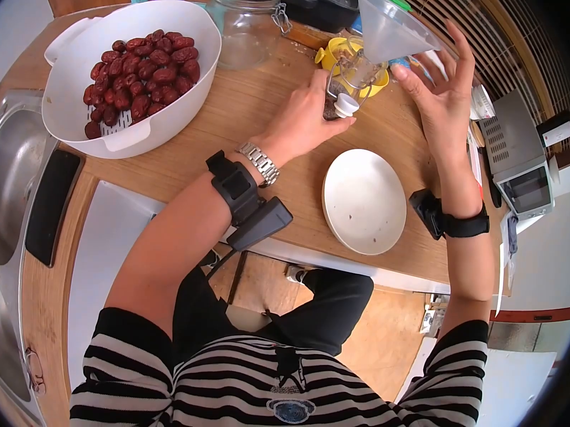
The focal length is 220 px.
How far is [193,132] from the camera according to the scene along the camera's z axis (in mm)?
256

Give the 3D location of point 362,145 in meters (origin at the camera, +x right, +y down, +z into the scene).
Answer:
(0.130, -0.110, 0.334)

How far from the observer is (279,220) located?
0.225 m

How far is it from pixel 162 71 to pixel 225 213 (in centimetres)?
21.1

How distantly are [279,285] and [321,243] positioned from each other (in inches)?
30.80

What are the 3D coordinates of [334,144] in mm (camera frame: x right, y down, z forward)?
(77, -103, 317)

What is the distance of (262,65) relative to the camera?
30.5 cm

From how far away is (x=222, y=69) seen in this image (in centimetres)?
27.9

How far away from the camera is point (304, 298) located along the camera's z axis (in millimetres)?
1049

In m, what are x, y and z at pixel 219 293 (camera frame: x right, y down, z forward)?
(-0.286, 0.363, 0.910)

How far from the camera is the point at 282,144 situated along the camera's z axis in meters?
0.215

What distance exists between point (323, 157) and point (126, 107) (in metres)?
0.292

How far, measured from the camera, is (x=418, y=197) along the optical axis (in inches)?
9.44

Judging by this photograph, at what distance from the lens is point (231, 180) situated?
0.198 m

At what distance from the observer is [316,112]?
0.707ft
